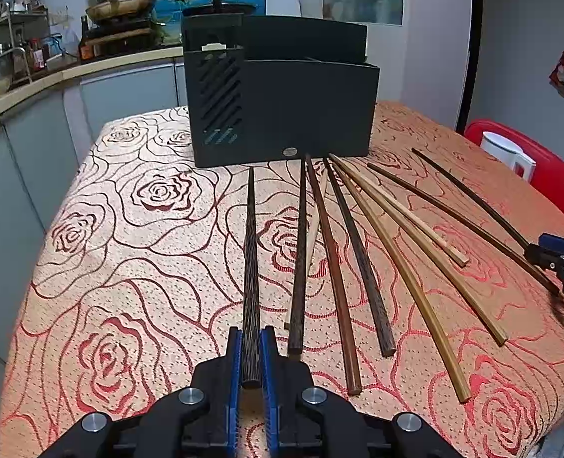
### Find the depth of point (20, 282).
[A] 12.1 cm [B] 26.0 cm [C] 55.9 cm [D] 119.9 cm
C

### What depth would a depth sensor at the camera report for point (169, 284)?
[A] 8.9 cm [B] 18.6 cm [C] 38.7 cm [D] 80.6 cm
B

### Check whether the distance from the camera to point (277, 259) exceeds 10 cm.
[A] No [B] Yes
B

### What's the camera's distance to point (16, 261)?
[A] 55.6 cm [B] 98.3 cm [C] 31.5 cm [D] 17.8 cm
A

